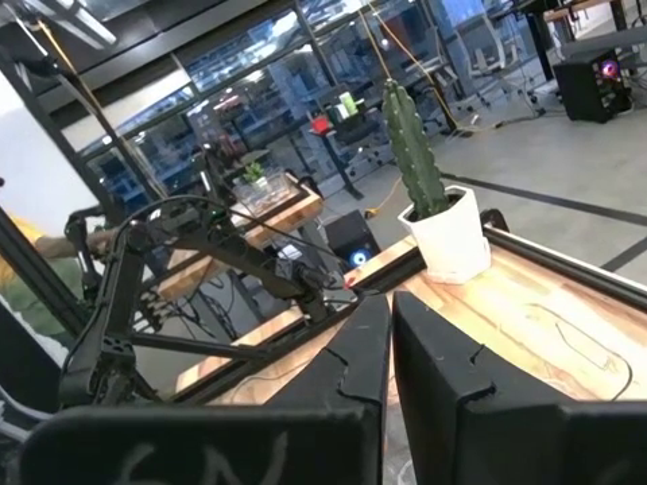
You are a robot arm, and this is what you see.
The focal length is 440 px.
Operator: For my depth test, please say which of pixel (568, 380) and pixel (432, 23) is the farther object.
Robot: The farther one is pixel (432, 23).
Operator: How much distance lies between pixel (417, 224) and pixel (568, 380), point to point in m?
Robot: The distance is about 0.3 metres.
Operator: Report the depth value at pixel (616, 38). Measure in m.
Robot: 3.0 metres from the camera.
